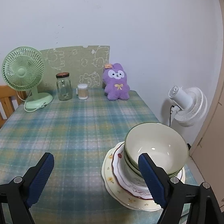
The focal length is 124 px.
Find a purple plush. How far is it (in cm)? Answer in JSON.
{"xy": [116, 83], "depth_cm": 61.6}
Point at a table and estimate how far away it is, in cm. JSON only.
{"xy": [66, 134], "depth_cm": 42.6}
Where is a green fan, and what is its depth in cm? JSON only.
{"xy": [24, 74], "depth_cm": 44.3}
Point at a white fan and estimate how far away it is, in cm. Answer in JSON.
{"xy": [187, 106], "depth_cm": 62.4}
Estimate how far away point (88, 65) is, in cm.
67.5
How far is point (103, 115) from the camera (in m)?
0.53
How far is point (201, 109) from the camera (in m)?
0.53
